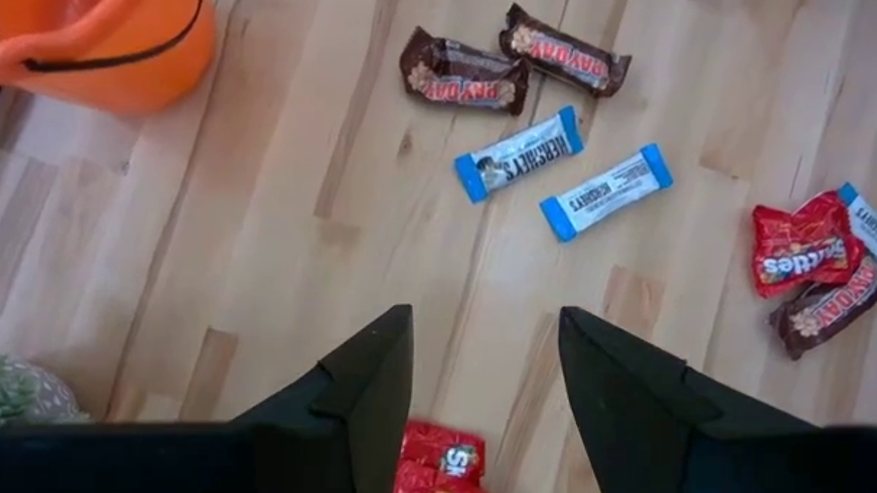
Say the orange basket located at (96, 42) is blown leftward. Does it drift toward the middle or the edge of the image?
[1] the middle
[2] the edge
2
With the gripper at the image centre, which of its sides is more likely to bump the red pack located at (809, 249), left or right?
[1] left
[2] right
2
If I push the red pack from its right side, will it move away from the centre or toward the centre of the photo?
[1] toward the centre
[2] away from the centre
1
